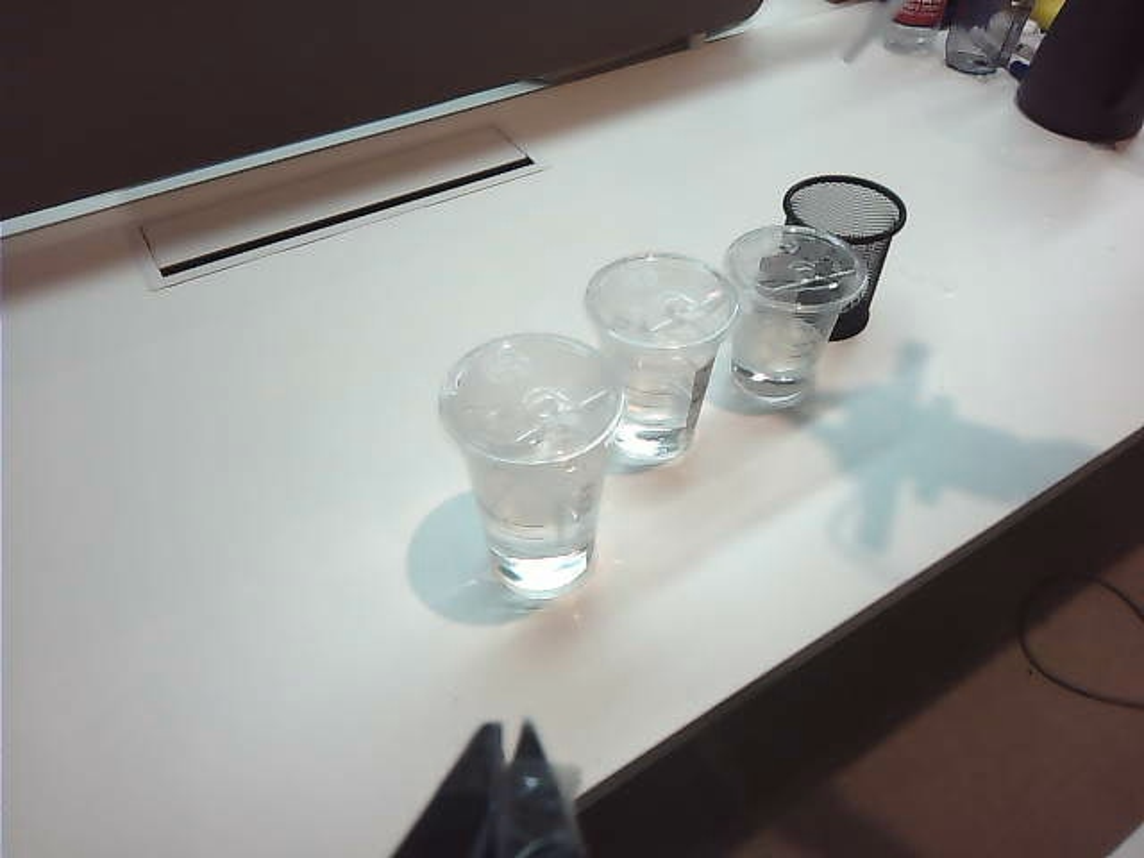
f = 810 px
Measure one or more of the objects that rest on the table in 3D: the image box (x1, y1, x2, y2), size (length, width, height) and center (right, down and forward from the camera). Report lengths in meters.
- clear plastic cup: [440, 334, 622, 599]; [0.089, 0.080, 0.150]; [-0.021, 0.033, 0.466] m

